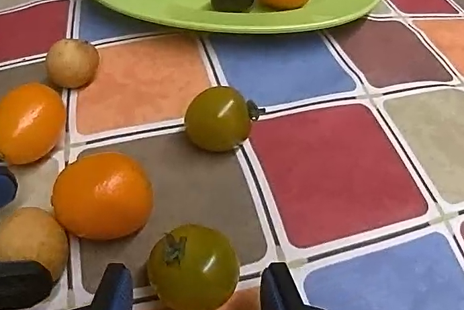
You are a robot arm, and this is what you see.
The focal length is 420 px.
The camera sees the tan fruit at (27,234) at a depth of 12.4 cm.
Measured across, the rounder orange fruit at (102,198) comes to 3.5 cm.
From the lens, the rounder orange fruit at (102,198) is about 13.3 cm away.
